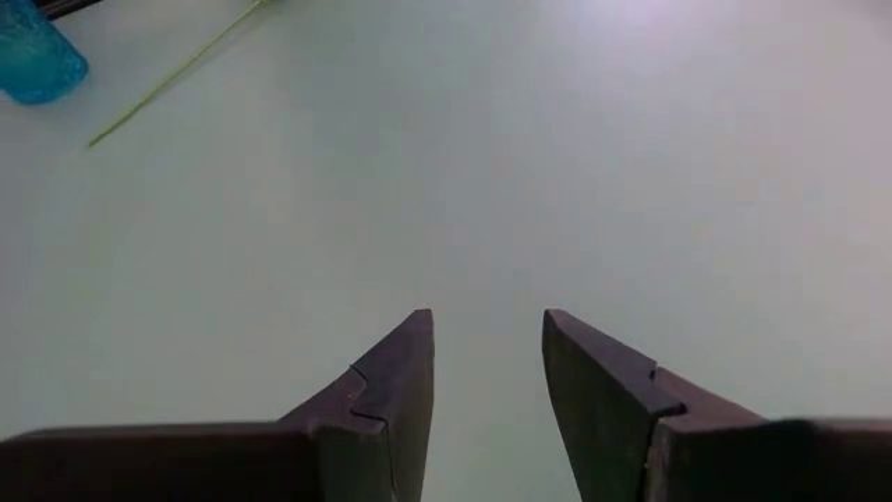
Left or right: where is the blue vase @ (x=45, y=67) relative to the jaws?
From what I can see, left.
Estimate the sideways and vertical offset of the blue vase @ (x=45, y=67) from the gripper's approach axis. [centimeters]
Shift 33.3 cm left and 6.7 cm up.
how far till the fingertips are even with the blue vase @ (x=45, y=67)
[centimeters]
Close to 28.4 cm.
